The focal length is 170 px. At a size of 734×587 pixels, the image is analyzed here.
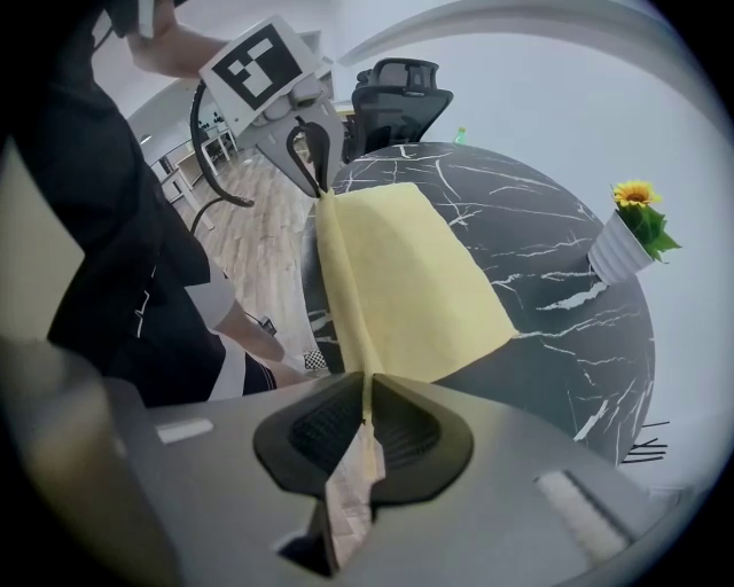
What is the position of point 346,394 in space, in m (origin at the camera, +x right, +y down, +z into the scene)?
(-0.013, 0.060, 0.087)

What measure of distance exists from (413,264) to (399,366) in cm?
10.2

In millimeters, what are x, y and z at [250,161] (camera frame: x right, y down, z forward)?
(-2355, -2510, 2524)

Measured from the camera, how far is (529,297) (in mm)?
151

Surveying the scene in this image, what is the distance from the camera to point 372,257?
0.603ft

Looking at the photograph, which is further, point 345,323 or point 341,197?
point 341,197

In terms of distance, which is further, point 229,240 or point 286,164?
point 229,240

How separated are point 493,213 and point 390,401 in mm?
290

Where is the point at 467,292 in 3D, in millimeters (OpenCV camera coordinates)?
(96, 4, 158)

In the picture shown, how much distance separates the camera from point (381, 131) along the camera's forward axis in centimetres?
78.8

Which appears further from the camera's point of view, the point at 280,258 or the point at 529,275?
the point at 280,258

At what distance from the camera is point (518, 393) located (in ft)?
0.35

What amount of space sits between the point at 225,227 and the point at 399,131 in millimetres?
1811

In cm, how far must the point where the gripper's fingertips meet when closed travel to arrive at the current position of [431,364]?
6.0

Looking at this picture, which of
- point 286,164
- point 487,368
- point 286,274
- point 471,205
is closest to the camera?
point 487,368

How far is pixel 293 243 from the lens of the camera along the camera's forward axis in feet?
4.02

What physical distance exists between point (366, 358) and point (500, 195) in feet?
1.18

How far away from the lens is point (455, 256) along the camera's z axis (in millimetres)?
181

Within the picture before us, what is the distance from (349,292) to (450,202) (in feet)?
0.70

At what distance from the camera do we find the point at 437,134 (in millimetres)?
756

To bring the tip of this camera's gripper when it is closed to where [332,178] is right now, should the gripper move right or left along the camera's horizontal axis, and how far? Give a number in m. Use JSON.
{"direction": "left", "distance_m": 0.043}

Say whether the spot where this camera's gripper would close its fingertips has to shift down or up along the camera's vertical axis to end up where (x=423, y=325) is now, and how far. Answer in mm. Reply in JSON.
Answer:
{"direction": "up", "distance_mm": 22}

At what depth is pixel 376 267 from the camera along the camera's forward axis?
17.6cm

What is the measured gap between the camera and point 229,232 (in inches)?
54.08

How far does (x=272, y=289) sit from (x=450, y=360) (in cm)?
113.0

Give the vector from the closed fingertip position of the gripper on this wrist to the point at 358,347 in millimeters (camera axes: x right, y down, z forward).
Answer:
(-3, -6, 27)

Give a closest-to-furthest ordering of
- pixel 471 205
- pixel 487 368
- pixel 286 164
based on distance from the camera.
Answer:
1. pixel 487 368
2. pixel 286 164
3. pixel 471 205
